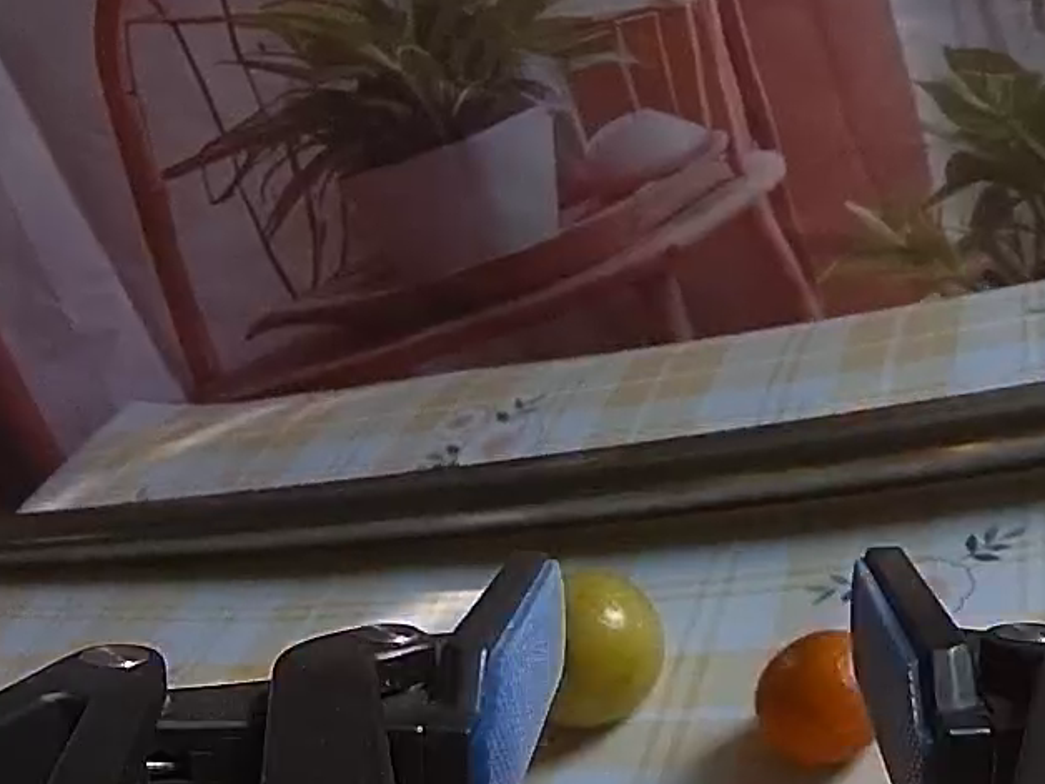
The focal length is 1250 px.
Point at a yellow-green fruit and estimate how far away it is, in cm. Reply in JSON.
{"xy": [616, 643], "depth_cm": 34.3}
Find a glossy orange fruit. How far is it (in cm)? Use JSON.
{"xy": [811, 703], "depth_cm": 30.5}
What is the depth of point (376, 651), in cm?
10.2
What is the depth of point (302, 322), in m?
0.781
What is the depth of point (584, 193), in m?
0.812
